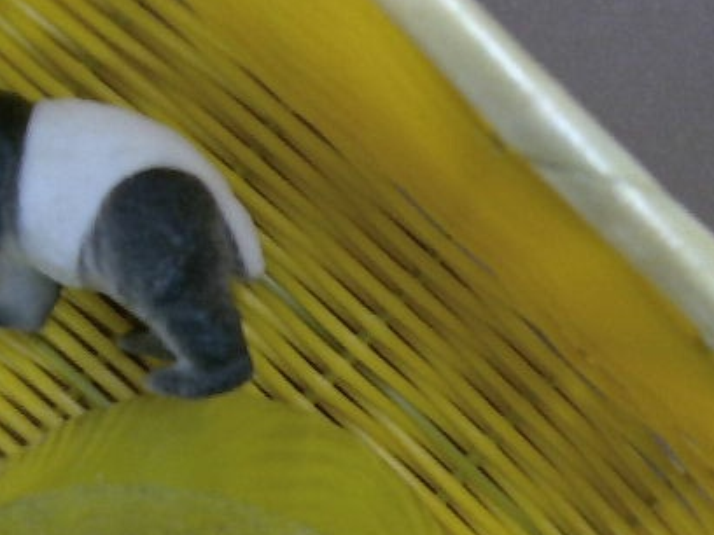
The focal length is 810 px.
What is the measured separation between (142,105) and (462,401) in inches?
3.49

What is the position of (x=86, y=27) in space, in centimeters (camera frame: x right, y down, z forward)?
(-5.3, -4.8, 16.0)

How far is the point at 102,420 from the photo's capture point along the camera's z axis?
131 mm

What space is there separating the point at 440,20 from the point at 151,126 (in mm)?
64

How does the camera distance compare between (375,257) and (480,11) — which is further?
(375,257)

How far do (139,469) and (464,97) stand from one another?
0.209ft

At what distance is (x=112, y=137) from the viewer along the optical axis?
135 millimetres

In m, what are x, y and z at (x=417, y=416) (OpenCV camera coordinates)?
(0.013, 0.031, 0.168)

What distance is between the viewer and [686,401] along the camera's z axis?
0.134 meters

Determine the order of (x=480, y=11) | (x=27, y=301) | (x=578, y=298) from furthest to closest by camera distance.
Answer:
(x=27, y=301), (x=578, y=298), (x=480, y=11)

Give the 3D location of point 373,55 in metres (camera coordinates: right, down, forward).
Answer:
(0.002, -0.029, 0.112)

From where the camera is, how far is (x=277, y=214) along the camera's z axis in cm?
16.4

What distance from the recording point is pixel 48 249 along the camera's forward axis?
0.137 metres

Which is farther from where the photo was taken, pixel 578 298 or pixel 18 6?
pixel 18 6

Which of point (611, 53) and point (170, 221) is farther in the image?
point (611, 53)

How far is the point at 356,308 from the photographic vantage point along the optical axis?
16.5 cm

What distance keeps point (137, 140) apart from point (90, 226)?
1.6cm

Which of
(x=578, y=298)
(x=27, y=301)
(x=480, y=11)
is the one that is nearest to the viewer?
(x=480, y=11)

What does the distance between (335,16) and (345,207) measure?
5.6 centimetres

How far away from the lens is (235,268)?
0.140 m

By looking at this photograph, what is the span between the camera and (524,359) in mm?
164

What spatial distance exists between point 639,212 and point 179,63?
100 millimetres

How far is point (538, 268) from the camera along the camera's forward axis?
5.33 inches
